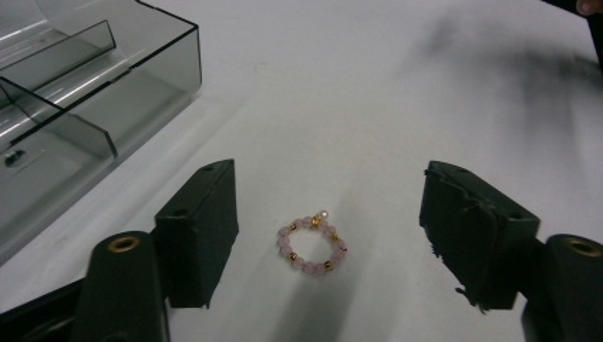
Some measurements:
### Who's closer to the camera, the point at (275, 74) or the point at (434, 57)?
The point at (275, 74) is nearer.

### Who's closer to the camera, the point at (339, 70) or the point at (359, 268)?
The point at (359, 268) is nearer.

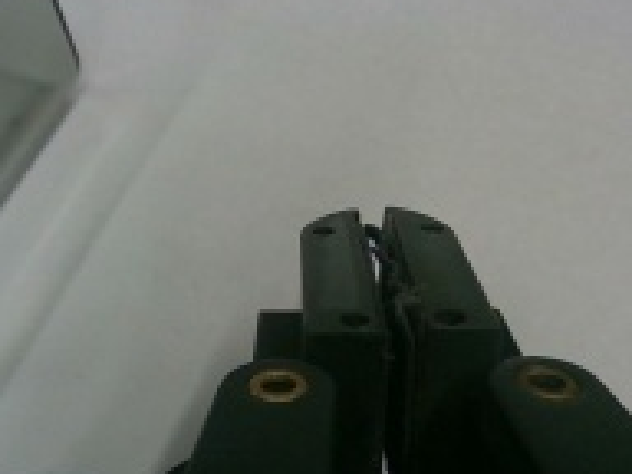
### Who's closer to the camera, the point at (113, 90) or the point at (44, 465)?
The point at (44, 465) is nearer.

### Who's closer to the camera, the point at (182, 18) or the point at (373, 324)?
The point at (373, 324) is nearer.

